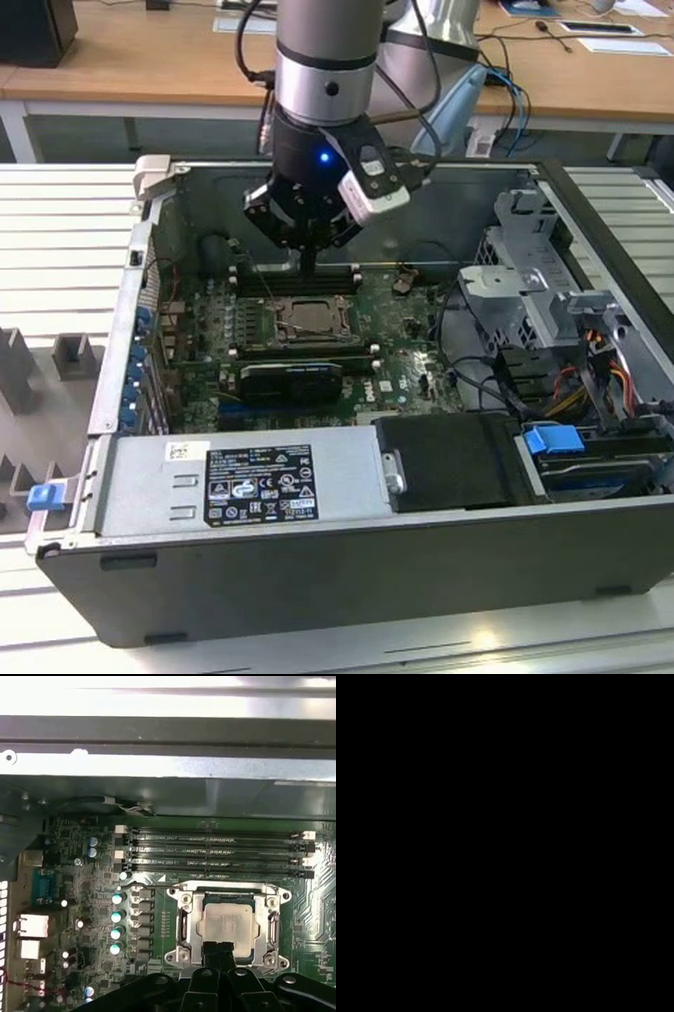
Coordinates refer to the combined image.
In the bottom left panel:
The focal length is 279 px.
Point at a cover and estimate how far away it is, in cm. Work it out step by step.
Location: (188, 921)
Opposite edges: (177, 923), (278, 928)
Apparent size = √((278 - 177)² + (928 - 923)²) = 101 px
Real size ≈ 8.2 cm
Distance from the camera = focal length · real size / apparent size = 279 · 8.2 / 101 = 22.7 cm
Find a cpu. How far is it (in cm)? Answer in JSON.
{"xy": [225, 922], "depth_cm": 22.3}
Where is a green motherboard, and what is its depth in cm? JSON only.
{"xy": [334, 908], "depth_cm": 22.7}
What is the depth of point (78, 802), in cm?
18.2
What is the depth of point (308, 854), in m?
0.21
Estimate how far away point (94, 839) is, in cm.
22.9
